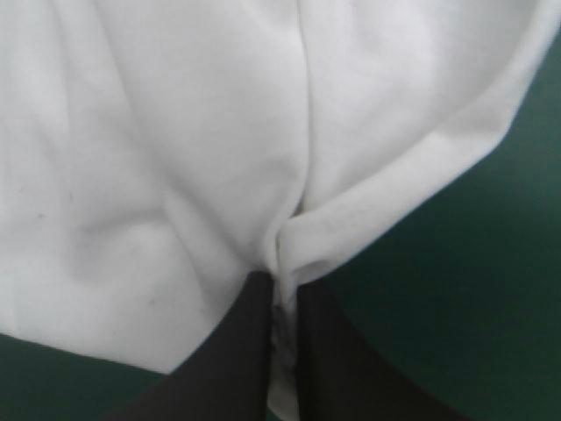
Query: I'd like to know which is nearer the camera: point (203, 379) or point (62, 381).
Result: Point (203, 379).
Query: Looking at this photo, what's the depth of point (16, 319) (cm)?
Result: 13.6 cm.
Query: Say the depth of point (446, 340). (in cm)
Result: 11.7 cm.
Query: What is the true 3D distance from point (131, 89) to point (446, 340) (cm)?
Result: 10.5 cm.
Query: Checking: how far is point (500, 330) from my camera right now (cm)?
Result: 11.2 cm.
Query: Point (225, 176) — depth (cm)?
Result: 11.1 cm.
